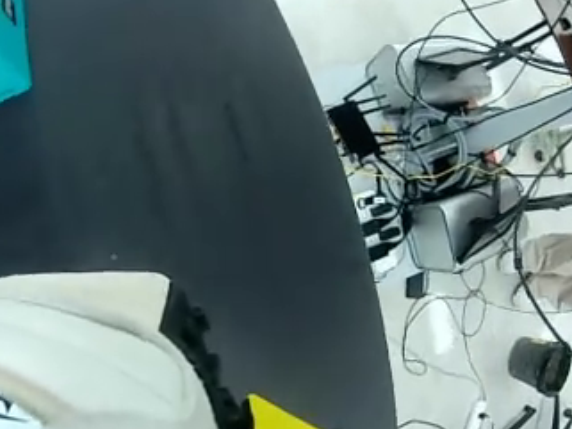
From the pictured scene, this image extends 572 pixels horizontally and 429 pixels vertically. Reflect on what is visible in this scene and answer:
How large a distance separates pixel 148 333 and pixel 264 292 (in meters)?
0.425

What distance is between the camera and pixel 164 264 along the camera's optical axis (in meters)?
0.479

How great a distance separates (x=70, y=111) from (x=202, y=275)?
0.307 m

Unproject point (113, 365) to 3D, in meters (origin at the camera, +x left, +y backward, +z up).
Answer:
(0.037, -0.071, -0.033)

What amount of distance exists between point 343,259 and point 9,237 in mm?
485

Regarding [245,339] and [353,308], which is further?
[353,308]

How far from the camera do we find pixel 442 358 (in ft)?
4.777

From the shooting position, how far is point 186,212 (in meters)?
0.494

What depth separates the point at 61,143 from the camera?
45.7 cm

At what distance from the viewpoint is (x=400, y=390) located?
1390 mm

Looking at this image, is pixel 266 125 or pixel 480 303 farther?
pixel 480 303

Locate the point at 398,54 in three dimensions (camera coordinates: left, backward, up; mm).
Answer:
(-381, -1111, 522)

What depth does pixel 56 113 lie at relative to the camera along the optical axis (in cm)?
45.8

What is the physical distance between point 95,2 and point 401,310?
1.404 metres

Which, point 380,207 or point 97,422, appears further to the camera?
point 380,207

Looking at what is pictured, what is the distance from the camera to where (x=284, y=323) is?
0.515 m

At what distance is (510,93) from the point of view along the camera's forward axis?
5.468ft

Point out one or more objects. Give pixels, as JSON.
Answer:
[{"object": "shoe", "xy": [27, 417]}]
